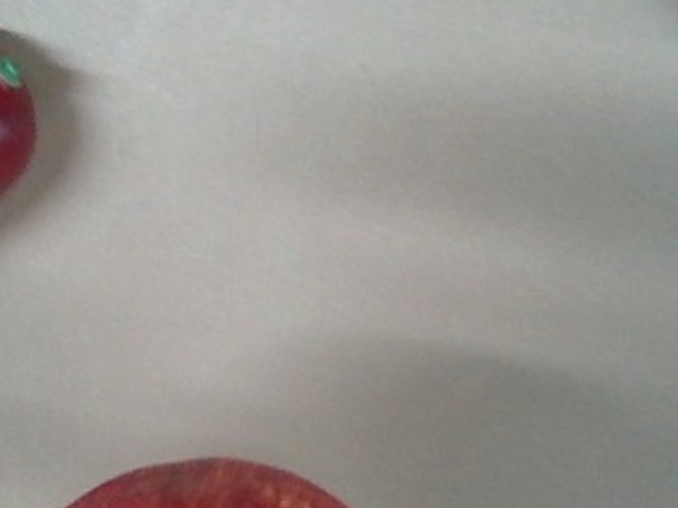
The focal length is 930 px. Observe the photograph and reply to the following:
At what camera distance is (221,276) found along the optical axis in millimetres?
279

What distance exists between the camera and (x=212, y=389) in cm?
28.5

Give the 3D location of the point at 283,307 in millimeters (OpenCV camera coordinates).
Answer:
(-17, 17, 280)

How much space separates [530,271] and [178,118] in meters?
0.112

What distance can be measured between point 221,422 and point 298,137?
0.300 feet

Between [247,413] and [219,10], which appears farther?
[247,413]

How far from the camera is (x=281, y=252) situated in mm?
277

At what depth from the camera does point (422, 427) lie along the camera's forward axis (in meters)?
0.287

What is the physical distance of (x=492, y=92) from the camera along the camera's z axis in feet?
0.877

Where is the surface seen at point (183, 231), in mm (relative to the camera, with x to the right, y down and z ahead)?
(-47, -6, 276)

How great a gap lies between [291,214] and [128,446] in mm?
92

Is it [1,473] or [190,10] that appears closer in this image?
[190,10]

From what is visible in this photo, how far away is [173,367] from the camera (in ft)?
0.933

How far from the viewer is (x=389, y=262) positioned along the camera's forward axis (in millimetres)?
277

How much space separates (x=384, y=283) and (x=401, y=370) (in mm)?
27

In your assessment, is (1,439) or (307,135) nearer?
(307,135)

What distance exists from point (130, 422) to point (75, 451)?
0.022m

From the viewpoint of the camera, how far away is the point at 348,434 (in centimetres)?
28.7

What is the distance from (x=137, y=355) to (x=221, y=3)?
4.23 inches

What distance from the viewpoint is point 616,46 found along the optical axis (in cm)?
26.5

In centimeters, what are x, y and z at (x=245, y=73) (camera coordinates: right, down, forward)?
(-2.7, -5.1, 26.8)
